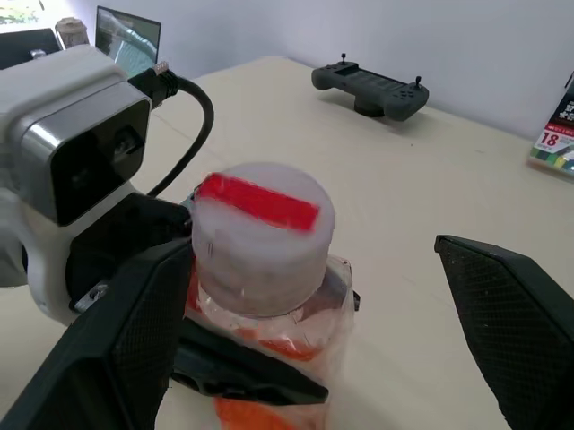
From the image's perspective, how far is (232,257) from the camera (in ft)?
0.281

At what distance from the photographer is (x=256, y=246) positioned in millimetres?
84

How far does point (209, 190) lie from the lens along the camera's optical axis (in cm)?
9.7

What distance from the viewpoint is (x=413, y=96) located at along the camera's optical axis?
539mm

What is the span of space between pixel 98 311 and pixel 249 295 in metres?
0.037

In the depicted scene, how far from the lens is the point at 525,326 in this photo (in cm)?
6.7

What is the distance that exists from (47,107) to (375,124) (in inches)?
21.69

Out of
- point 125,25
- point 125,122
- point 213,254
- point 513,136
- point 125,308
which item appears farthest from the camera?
point 125,25

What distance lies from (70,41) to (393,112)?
3.309 ft

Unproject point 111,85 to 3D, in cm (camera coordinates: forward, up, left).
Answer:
(11.2, 4.1, 5.5)

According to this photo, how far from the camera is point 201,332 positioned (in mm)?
112

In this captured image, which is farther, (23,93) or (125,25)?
(125,25)

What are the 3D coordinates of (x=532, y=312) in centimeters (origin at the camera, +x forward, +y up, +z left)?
(6.5, -1.8, -4.6)

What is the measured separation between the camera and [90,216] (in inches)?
5.36

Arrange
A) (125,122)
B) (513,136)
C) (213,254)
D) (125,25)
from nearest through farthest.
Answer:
(213,254)
(125,122)
(513,136)
(125,25)

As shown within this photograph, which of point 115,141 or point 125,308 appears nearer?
point 125,308

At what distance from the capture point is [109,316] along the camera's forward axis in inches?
2.47

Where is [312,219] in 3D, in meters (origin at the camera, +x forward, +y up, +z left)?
(0.089, -0.001, -0.007)

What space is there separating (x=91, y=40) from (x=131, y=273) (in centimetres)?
133.3

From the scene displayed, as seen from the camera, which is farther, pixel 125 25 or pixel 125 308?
pixel 125 25

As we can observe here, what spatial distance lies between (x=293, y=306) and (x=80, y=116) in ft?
0.269

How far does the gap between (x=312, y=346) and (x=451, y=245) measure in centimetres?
4.9

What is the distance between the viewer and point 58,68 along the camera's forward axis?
104 mm
